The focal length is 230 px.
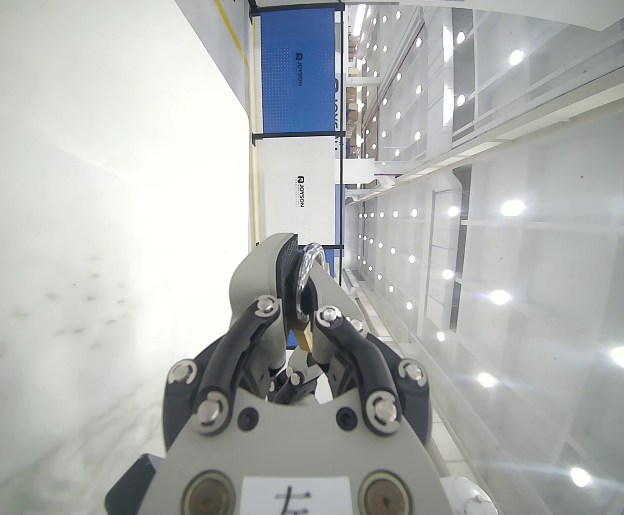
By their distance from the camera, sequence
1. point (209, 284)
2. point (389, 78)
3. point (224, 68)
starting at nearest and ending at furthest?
point (209, 284)
point (224, 68)
point (389, 78)

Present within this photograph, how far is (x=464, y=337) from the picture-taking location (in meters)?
6.276

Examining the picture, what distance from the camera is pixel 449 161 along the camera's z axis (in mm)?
5757

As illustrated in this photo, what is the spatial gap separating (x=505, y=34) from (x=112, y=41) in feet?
21.109

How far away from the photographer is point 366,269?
1055.3 centimetres

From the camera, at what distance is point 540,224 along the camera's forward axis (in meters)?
4.030

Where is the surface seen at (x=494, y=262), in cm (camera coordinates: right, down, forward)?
(443.6, 12.7, 527.3)

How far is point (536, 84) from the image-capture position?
333.9 cm

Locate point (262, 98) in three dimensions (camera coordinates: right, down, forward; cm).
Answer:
(-48.8, -183.2, 262.7)

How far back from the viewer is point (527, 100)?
3582 millimetres

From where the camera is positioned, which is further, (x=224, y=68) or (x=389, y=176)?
(x=389, y=176)

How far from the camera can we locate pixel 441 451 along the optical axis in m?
5.671

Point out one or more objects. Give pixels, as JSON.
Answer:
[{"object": "silver shackle", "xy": [305, 271]}]

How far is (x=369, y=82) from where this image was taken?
7962 mm

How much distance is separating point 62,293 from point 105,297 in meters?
0.037

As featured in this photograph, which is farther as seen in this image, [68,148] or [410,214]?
[410,214]

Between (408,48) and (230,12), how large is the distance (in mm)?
6437

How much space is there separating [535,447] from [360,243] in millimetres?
7933
